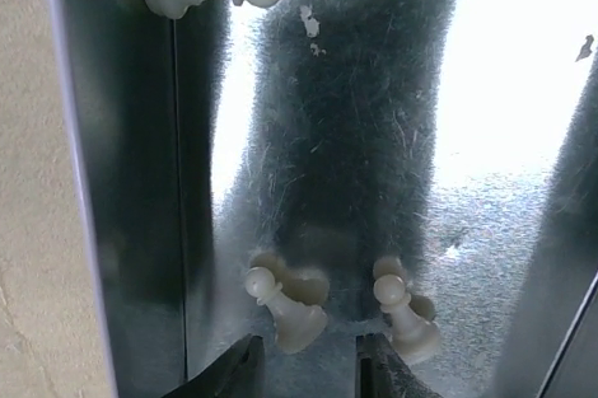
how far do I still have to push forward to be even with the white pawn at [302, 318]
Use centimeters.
0.9 cm
